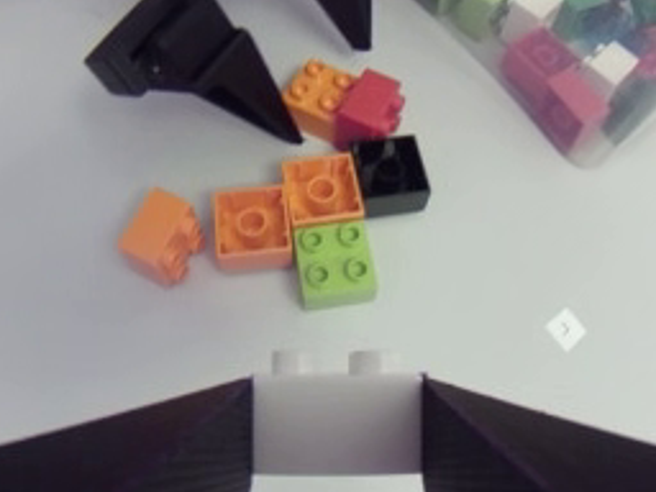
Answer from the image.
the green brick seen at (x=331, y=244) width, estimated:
3.2 cm
